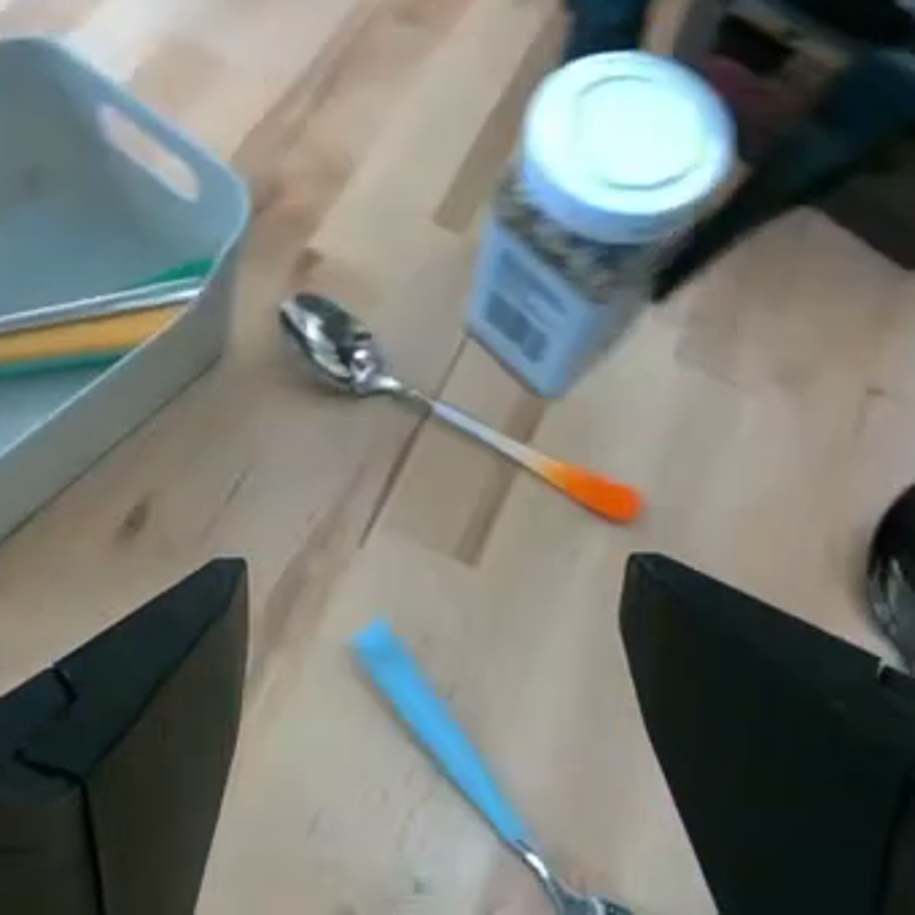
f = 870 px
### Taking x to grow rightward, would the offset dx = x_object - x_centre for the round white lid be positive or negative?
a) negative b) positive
b

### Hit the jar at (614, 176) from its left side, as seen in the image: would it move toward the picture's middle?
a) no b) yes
a

